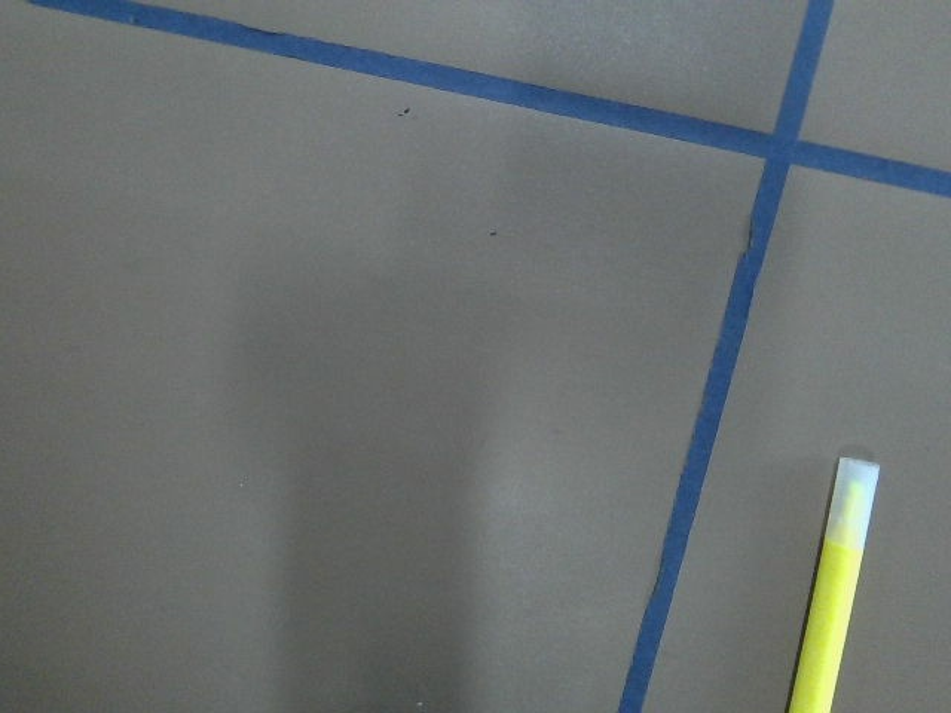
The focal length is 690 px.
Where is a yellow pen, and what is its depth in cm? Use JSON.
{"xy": [856, 476], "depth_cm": 29.4}
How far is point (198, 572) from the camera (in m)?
0.322
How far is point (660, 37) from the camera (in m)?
0.288
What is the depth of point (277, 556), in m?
0.319
